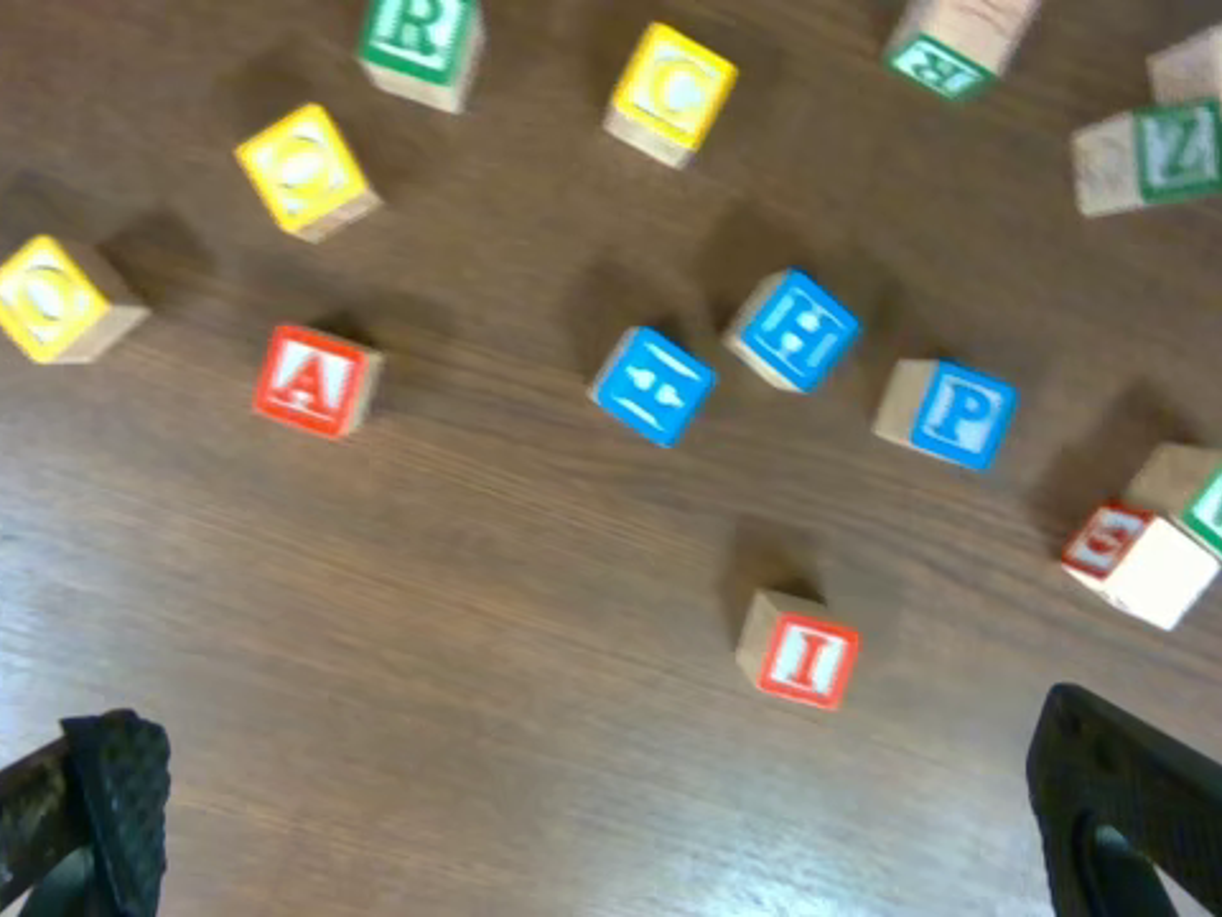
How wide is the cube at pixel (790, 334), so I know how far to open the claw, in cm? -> 3.6 centimetres
